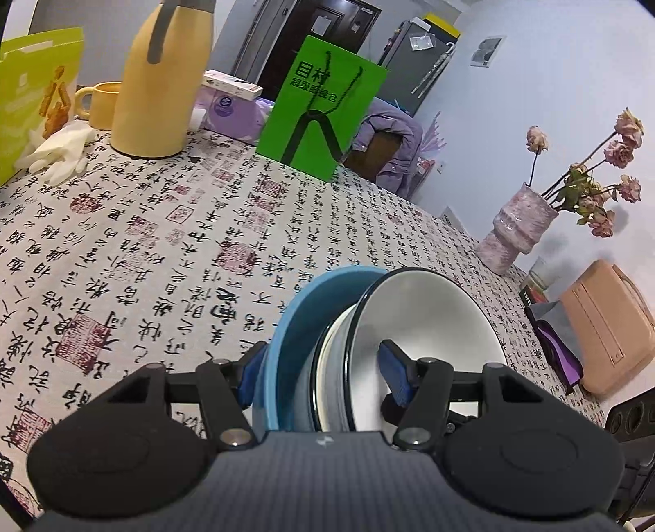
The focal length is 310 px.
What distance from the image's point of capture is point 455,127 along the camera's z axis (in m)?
1.947

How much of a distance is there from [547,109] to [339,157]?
1.295 metres

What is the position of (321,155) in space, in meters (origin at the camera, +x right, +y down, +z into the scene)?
(-0.008, -0.242, 0.605)

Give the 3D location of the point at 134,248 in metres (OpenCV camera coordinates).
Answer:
(-0.206, -0.026, 0.283)

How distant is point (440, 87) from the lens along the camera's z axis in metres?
2.406

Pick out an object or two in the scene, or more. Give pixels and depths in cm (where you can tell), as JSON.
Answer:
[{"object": "nested bowls", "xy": [368, 340]}, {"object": "tablecloth", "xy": [164, 245], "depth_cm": 30.4}, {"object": "white bowl", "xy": [426, 323], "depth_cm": 16.5}]

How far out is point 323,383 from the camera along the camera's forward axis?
0.115 meters

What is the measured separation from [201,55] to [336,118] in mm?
295

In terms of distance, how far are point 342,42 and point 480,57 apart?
288.5 centimetres

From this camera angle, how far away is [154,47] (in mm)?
276

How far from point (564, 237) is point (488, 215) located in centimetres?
53.8

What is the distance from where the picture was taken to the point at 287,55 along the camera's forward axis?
12.659 feet

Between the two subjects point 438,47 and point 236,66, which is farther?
point 236,66

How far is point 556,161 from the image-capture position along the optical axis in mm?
980

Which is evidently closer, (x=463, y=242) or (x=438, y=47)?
(x=463, y=242)

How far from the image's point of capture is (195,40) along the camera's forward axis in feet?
1.049

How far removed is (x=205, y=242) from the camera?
1.117 ft

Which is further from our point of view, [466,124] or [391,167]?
[466,124]
